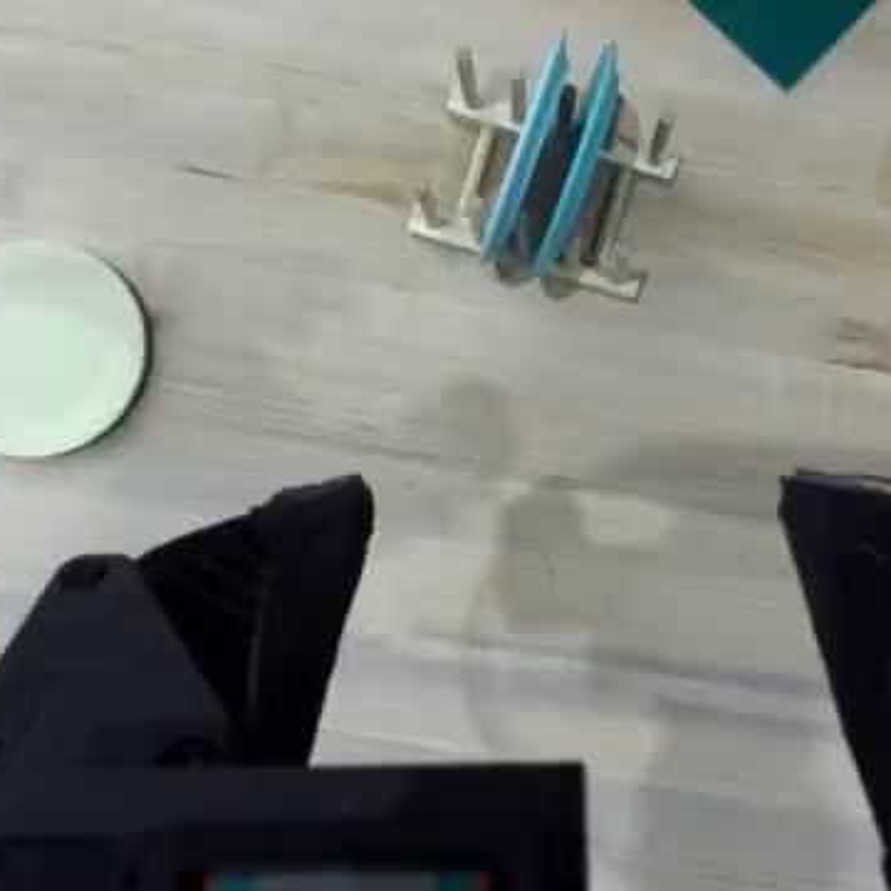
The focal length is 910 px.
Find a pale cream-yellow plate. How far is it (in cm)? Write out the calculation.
Position in the image: (33, 337)
Endpoints: (34, 241), (34, 456)
Size in the image = 456 - 241 = 215 px
Physical size ≈ 11.6 cm
Depth = focal length × physical size / size in the image = 910 × 11.6 / 215 = 49.1 cm
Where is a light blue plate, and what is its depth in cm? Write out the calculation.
Position in the image: (600, 95)
Endpoints: (550, 264), (615, 49)
Size in the image = √((615 - 550)² + (264 - 49)²) = 225 px
Physical size ≈ 9.8 cm
Depth = focal length × physical size / size in the image = 910 × 9.8 / 225 = 39.6 cm
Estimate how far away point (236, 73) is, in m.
0.495
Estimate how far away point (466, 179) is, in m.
0.493
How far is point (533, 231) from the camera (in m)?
0.457
